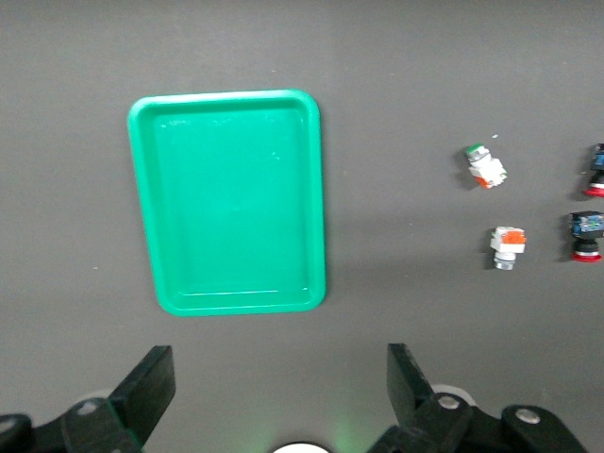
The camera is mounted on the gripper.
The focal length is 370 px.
(1) How far must I translate sideways so my jaws align with the green tray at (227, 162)? (Unit: centimetres)
Solution: 10.4 centimeters to the left or so.
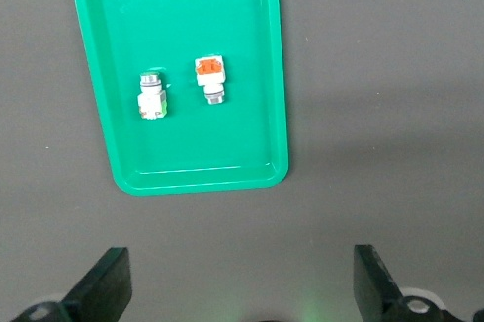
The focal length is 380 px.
(2) How far must I translate sideways so my jaws align with the green tray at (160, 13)? (Unit: centimetres)
Solution: 13.8 centimeters to the left or so.
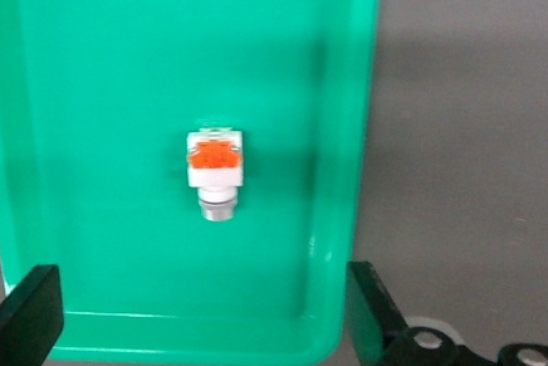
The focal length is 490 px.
(3) How far must I translate sideways so my jaws align with the green tray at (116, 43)? (Unit: centimetres)
Solution: 7.4 centimeters to the left or so.
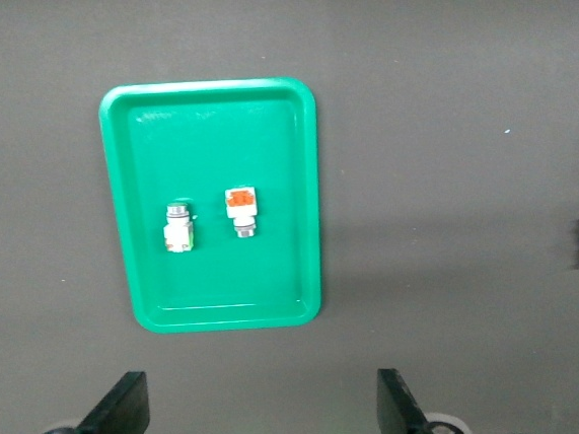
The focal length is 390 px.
(4) How far must I translate sideways so my jaws align with the green tray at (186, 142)? (Unit: centimetres)
Solution: 12.5 centimeters to the left or so.
